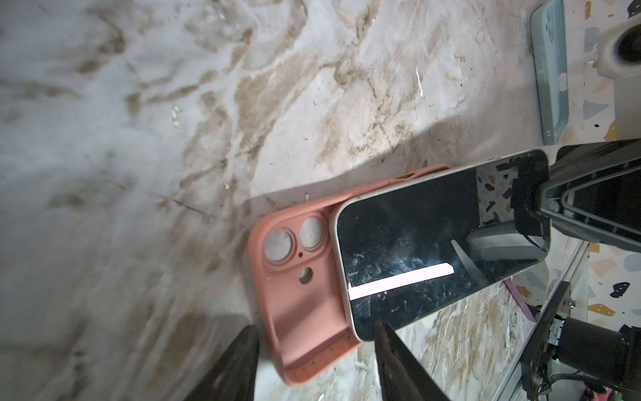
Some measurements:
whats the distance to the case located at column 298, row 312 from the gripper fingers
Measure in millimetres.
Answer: Distance is 16 millimetres.
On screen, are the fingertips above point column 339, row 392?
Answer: Yes.
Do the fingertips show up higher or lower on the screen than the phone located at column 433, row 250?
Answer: The fingertips are lower in the camera image.
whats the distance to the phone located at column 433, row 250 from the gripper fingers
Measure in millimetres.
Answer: Distance is 81 millimetres.
